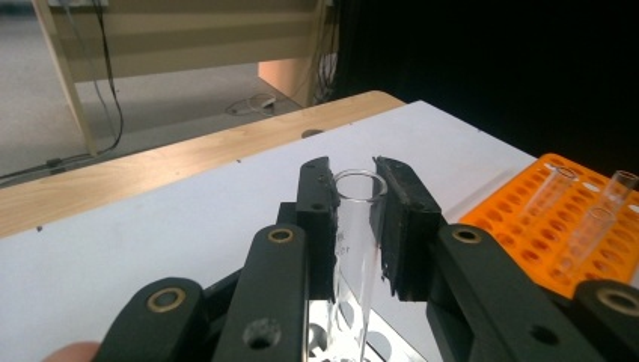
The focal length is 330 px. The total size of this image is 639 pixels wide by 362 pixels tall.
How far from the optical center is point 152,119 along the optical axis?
5.624 feet

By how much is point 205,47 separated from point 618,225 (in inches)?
62.26

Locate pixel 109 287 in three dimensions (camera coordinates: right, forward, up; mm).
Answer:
(-163, 252, -82)

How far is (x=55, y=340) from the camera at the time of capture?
218 millimetres

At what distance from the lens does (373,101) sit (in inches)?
25.48

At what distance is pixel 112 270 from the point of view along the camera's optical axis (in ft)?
0.865

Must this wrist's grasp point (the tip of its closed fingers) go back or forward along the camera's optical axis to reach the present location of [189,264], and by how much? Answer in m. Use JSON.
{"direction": "forward", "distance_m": 0.167}

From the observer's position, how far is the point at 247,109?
6.357 ft

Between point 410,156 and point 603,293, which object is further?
point 410,156

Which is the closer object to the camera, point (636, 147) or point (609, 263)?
point (609, 263)

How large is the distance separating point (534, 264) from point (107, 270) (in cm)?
34.8

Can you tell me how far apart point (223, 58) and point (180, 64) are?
0.211 m

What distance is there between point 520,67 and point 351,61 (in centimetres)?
66.3

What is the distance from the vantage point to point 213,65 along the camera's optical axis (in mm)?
1574

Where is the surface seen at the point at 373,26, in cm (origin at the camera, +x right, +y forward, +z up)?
(22.2, 134.7, 64.0)

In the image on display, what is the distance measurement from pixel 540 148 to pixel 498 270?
3.838 ft

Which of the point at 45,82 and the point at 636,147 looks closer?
the point at 636,147

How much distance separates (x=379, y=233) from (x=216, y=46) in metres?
1.650

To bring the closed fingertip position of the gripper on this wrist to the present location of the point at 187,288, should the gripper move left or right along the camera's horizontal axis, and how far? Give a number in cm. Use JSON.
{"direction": "left", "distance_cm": 3.5}

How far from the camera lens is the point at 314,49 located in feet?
5.902

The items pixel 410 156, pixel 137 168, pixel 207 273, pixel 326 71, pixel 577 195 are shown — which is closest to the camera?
pixel 207 273

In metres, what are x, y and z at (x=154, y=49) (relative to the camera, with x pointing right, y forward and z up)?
(-0.696, 1.372, 0.559)

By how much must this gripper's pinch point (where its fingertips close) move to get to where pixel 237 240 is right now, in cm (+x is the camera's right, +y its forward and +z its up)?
(-8.6, 19.5, -5.3)

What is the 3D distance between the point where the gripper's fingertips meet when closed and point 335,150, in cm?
34.5

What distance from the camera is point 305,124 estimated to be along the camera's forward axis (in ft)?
1.766

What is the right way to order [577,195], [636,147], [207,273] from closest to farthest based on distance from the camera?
1. [207,273]
2. [577,195]
3. [636,147]

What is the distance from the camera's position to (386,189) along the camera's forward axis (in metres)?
0.093
